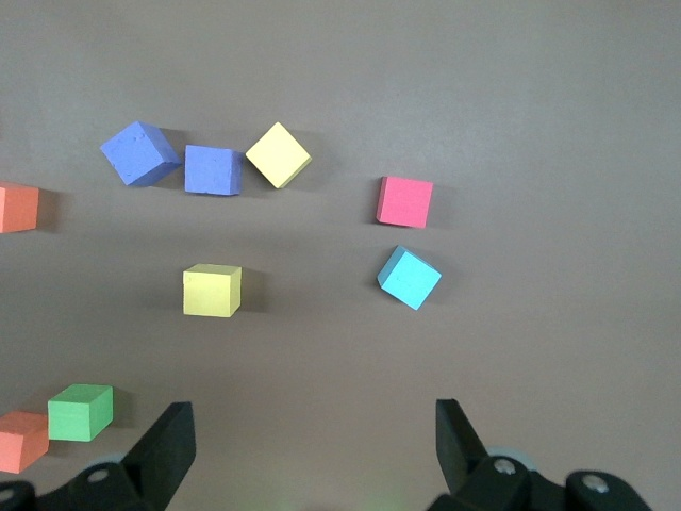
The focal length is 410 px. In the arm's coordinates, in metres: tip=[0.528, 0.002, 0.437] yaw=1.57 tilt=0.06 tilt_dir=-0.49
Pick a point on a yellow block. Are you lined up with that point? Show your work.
Yellow block: pixel (278, 154)
Where the gripper would land: (341, 247)
Offset right in the image ≈ -0.075 m
Offset up in the image ≈ 0.127 m
Image right, in the arm's axes = (cos(yaw), sin(yaw)) = (cos(1.57), sin(1.57)) = (0.001, 1.000)
Image up, in the arm's axes = (-sin(yaw), cos(yaw)) = (-1.000, 0.001)
Move = offset right × image right + offset up × image up = -0.075 × (0.001, 1.000) + 0.127 × (-1.000, 0.001) = (-0.127, -0.075) m
New position = tip + move = (0.528, 0.002) + (-0.127, -0.075) = (0.401, -0.073) m
Distance to move = √((-0.127)² + (-0.075)²) = 0.147 m
Lined up (within 0.02 m)? 0.147 ≥ 0.02, so no
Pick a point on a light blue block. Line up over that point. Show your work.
Light blue block: pixel (408, 277)
Where the gripper would land: (341, 247)
Offset right in the image ≈ 0.089 m
Offset up in the image ≈ -0.031 m
Image right, in the arm's axes = (cos(yaw), sin(yaw)) = (cos(1.57), sin(1.57)) = (0.001, 1.000)
Image up, in the arm's axes = (-sin(yaw), cos(yaw)) = (-1.000, 0.001)
Move = offset right × image right + offset up × image up = 0.089 × (0.001, 1.000) + (-0.031) × (-1.000, 0.001) = (0.031, 0.089) m
New position = tip + move = (0.528, 0.002) + (0.031, 0.089) = (0.559, 0.091) m
Distance to move = √(0.031² + 0.089²) = 0.094 m
Lined up before the move (within 0.02 m)? 0.094 ≥ 0.02, so no
